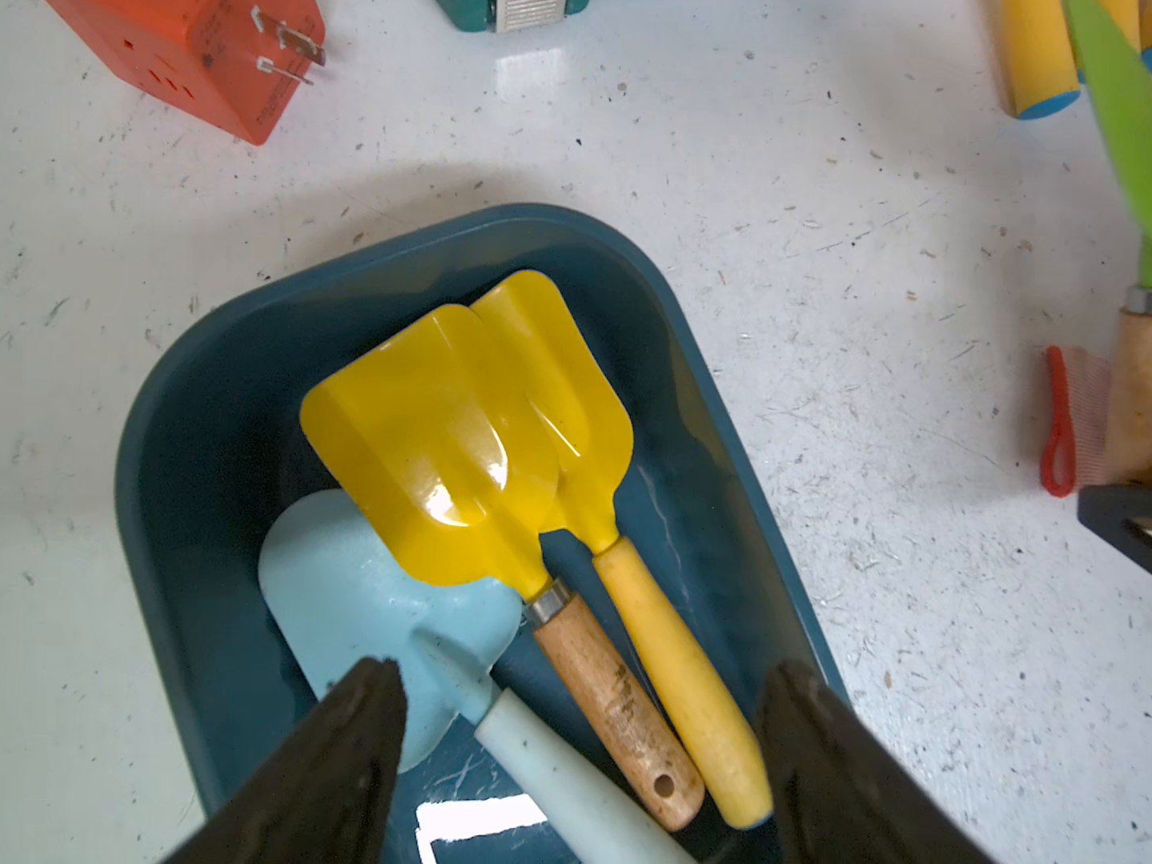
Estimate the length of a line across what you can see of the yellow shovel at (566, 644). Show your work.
Real size: about 18.7 cm
Opposite edges: (375, 348), (683, 825)
Size in the image = sqrt((683 - 375)^2 + (825 - 348)^2) = 568 px
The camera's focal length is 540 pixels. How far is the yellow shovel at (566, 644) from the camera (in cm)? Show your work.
Depth = focal length * real size / size in the image = 540 * 18.7 / 568 = 17.8 cm
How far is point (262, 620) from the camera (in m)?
0.180
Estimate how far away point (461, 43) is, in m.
0.245
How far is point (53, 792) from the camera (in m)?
0.178
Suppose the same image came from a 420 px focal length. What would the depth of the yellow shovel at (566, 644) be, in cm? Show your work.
Depth = focal length * real size / size in the image = 420 * 18.7 / 568 = 13.8 cm
